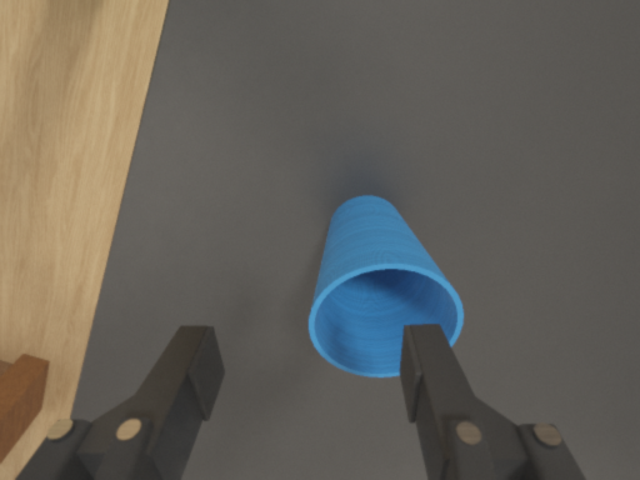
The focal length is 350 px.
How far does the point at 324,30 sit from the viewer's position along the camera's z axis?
20.9 cm

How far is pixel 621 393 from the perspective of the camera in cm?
37.5

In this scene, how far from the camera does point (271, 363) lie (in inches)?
14.13

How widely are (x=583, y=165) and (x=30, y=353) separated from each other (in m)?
1.65

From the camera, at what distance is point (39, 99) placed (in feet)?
2.66

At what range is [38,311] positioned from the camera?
1.15 metres

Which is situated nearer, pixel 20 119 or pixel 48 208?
pixel 20 119

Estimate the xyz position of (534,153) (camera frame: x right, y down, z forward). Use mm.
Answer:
(150, -61, 245)

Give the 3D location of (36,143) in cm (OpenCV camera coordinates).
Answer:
(-70.0, -24.0, 86.4)

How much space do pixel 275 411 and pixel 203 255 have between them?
0.717ft

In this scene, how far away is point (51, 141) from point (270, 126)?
0.90 meters

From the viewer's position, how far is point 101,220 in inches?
38.27

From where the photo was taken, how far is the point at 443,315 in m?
0.20

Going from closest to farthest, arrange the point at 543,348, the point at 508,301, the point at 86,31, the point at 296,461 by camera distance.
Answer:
the point at 508,301 → the point at 543,348 → the point at 296,461 → the point at 86,31

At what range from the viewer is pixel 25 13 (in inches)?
28.57

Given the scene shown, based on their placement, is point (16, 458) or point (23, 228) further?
point (16, 458)

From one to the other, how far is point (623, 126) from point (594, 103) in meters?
0.03

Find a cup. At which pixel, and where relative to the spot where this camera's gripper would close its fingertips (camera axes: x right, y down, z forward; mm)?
[376,298], offset (44, 8, 143)
